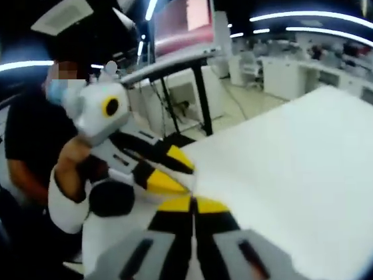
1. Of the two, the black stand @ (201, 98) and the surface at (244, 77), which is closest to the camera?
The black stand @ (201, 98)
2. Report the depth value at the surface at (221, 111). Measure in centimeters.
203.8 centimeters
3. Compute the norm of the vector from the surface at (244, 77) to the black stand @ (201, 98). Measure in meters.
3.031 meters
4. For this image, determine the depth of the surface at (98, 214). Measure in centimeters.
17.8 centimeters
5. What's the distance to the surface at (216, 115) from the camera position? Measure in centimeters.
204.6 centimeters
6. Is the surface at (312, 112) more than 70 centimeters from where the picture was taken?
Nope
